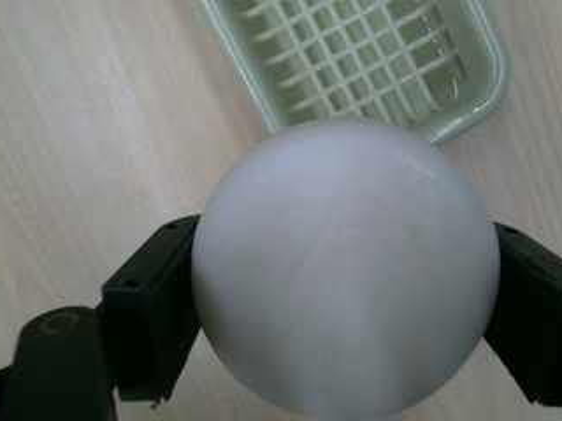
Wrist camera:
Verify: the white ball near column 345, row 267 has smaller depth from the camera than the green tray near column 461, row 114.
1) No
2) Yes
2)
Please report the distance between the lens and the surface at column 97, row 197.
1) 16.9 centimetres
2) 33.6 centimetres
1)
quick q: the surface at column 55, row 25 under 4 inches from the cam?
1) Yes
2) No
2)
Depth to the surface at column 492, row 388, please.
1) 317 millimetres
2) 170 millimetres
2)
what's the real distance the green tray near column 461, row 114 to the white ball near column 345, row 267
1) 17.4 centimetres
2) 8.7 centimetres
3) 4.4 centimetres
2)
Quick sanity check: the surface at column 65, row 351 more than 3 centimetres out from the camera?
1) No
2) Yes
2)
